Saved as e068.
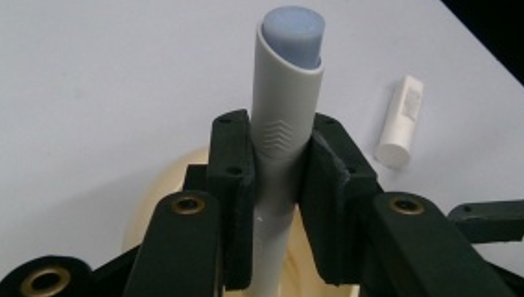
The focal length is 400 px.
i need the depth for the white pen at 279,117 ~91 mm.
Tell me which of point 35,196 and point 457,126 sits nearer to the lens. Point 35,196.
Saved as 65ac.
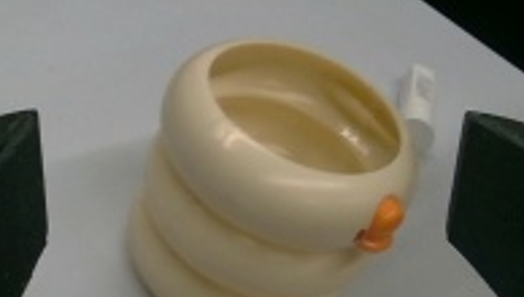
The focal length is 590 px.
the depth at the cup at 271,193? ~194 mm.
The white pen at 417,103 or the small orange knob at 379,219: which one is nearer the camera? The small orange knob.
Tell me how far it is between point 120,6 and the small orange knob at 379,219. ~288 mm.
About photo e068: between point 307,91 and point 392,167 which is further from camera Point 392,167.
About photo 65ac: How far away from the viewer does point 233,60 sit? ~248 mm.
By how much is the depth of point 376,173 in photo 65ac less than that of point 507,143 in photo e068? 185 mm.
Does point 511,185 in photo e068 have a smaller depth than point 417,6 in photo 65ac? Yes.
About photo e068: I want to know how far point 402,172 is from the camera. ~329 mm.
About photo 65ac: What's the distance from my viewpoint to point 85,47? ~370 mm.
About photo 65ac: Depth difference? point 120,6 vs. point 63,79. ~78 mm.
